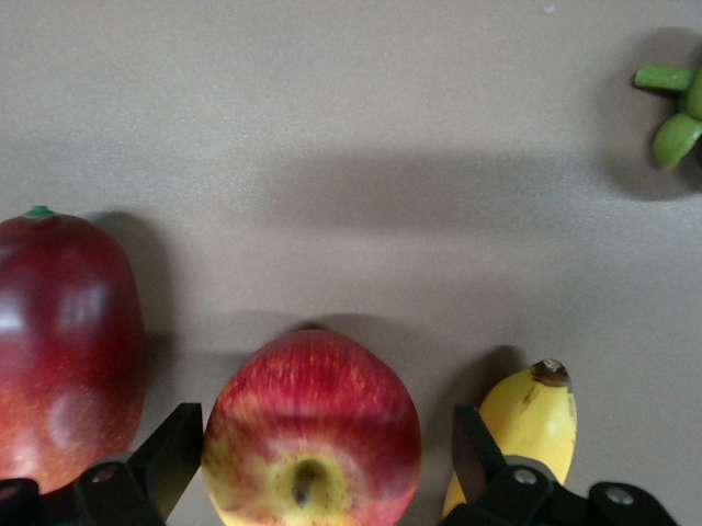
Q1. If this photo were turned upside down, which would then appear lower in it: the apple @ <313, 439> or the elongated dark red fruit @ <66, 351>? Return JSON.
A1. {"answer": "the elongated dark red fruit"}

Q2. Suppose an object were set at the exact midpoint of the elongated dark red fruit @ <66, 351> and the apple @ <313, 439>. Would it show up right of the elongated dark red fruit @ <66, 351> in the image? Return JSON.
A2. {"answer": "yes"}

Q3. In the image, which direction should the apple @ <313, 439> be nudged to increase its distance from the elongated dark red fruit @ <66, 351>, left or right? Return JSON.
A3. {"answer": "right"}

